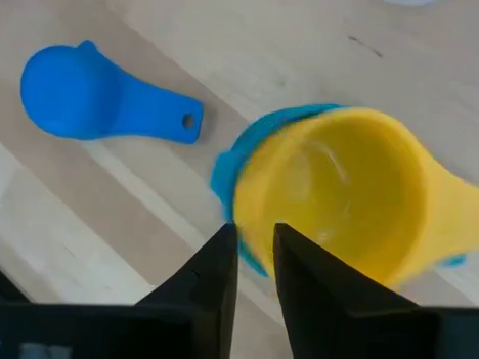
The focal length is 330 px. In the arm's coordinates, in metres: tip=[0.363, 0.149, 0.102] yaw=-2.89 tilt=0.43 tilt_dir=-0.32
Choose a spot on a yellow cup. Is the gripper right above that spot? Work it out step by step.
Yellow cup: at (343, 190)
Where the gripper would land: (301, 190)
Offset right in the picture ~ 0.026 m
Offset up in the picture ~ 0.009 m
Picture right, in the arm's axes = (cos(yaw), sin(yaw)) = (cos(-2.89), sin(-2.89)) = (-0.969, -0.249)
Picture up, in the arm's axes = (-sin(yaw), cos(yaw)) = (0.249, -0.969)
Move = offset right * picture right + offset up * picture up = 0.026 * (-0.969, -0.249) + 0.009 * (0.249, -0.969) = (-0.023, -0.015) m
Target = tip + move = (0.363, 0.149) + (-0.023, -0.015) = (0.340, 0.134) m
Length of the move = sqrt((-0.023)**2 + (-0.015)**2) = 0.027 m
Lined up (within 0.02 m)? 0.027 >= 0.02, so no
